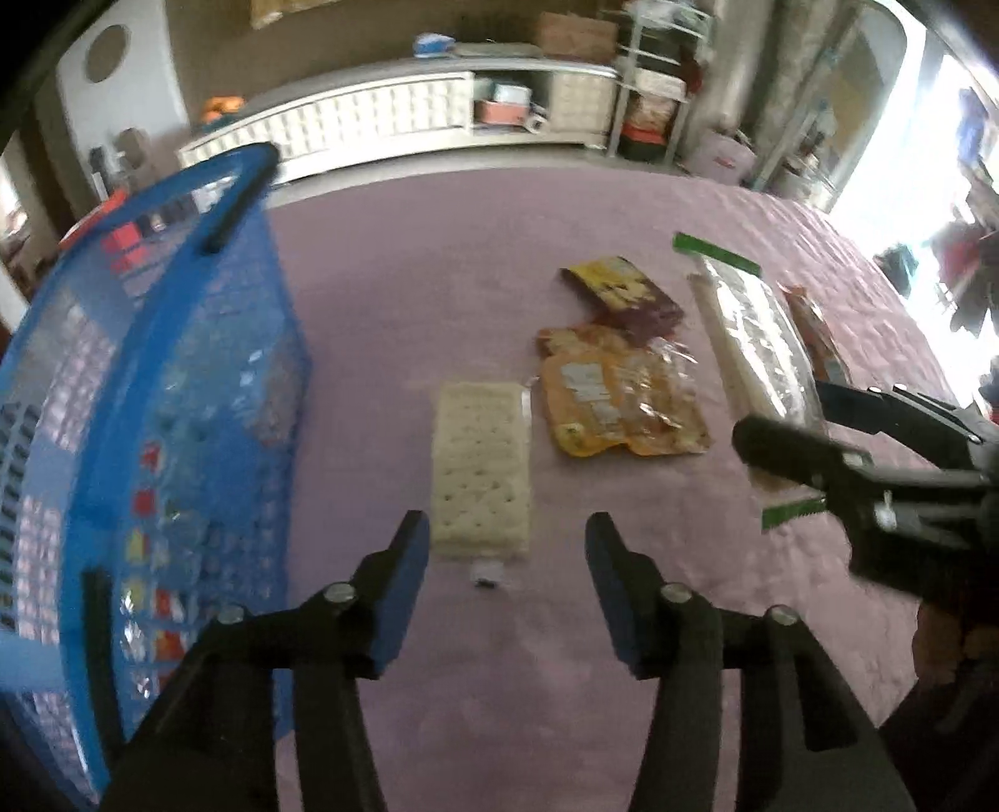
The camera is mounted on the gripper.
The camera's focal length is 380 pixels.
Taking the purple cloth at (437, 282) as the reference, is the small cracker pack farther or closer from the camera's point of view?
closer

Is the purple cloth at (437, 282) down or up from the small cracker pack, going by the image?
up

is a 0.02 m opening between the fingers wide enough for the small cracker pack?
no

